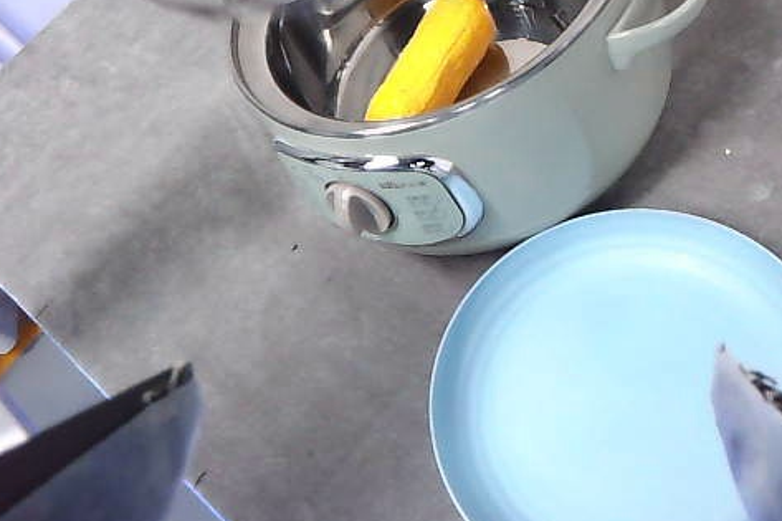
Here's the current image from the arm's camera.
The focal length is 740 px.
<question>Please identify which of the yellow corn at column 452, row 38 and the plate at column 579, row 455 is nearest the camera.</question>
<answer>plate</answer>
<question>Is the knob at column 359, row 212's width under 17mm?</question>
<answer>no</answer>
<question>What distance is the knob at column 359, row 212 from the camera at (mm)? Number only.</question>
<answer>397</answer>
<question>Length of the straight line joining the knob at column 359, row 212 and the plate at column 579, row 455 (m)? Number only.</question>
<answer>0.17</answer>
